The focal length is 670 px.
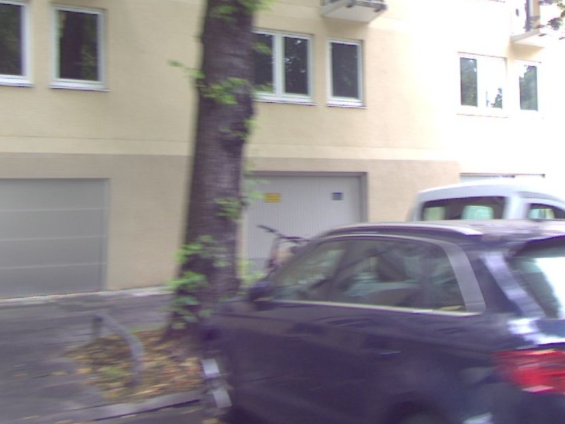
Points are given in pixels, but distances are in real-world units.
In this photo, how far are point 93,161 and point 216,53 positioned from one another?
589 cm

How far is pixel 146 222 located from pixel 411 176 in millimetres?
6111

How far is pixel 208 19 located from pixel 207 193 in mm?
1723

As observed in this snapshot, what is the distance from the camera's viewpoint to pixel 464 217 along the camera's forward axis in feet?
11.1

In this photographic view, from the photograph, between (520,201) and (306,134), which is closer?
(520,201)

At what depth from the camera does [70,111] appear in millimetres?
11933

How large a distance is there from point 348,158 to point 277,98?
2014 millimetres

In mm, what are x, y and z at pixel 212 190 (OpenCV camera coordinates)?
(-702, -208, 6910)

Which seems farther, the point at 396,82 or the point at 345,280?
the point at 396,82

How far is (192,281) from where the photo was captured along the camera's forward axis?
6869mm

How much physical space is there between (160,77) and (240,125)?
20.1 feet

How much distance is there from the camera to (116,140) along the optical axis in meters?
12.3

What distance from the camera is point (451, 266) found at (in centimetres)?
292

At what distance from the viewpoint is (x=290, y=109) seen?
13.8 metres

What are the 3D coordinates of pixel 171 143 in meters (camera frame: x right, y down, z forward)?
(-2.06, -1.23, 12.73)

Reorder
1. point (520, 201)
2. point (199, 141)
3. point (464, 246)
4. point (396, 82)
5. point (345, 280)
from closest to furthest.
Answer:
1. point (464, 246)
2. point (345, 280)
3. point (520, 201)
4. point (199, 141)
5. point (396, 82)

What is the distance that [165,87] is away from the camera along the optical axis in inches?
499

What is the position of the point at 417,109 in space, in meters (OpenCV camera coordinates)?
(3.12, -2.27, 15.25)

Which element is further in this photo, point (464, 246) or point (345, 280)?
point (345, 280)

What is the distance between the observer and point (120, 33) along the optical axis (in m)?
12.3

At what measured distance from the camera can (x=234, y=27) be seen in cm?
691

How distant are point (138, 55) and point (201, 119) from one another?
19.9 ft

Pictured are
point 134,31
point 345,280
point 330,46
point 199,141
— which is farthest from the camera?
point 330,46
